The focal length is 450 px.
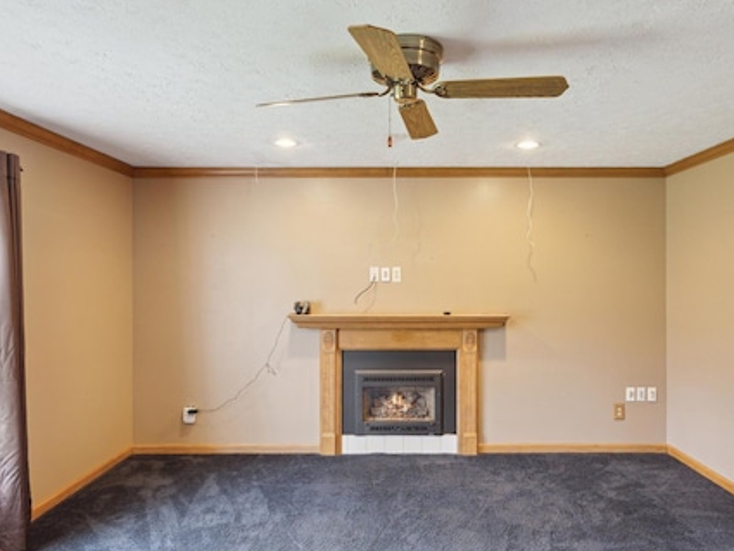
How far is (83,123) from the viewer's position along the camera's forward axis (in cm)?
268

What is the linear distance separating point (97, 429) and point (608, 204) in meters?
4.19

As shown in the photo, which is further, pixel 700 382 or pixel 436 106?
pixel 700 382

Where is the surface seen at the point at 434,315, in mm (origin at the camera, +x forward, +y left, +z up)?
(3513, -552, -317)

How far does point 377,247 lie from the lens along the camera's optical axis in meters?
3.63

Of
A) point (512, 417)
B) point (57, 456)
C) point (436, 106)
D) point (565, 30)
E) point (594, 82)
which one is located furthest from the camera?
point (512, 417)

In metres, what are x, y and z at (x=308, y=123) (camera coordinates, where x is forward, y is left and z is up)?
(2.58, 0.32, 0.86)

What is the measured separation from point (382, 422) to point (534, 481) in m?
1.21

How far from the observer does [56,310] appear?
2.95 m

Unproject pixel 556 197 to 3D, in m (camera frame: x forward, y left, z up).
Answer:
(3.48, -1.55, 0.63)

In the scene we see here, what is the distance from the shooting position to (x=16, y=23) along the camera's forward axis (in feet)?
5.43

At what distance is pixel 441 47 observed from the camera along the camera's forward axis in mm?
1632

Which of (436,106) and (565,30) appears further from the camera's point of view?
(436,106)

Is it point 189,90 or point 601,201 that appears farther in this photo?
point 601,201

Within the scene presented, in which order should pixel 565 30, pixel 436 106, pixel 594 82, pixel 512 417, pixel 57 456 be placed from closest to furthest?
pixel 565 30 < pixel 594 82 < pixel 436 106 < pixel 57 456 < pixel 512 417

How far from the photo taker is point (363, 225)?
3.64m

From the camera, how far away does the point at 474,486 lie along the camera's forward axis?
2.96 metres

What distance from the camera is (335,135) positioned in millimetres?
2771

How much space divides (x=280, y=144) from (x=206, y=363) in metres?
1.88

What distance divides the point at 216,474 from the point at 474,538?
1888mm

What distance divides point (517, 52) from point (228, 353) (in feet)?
9.91

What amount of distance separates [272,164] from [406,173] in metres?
1.05

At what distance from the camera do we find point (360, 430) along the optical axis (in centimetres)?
357
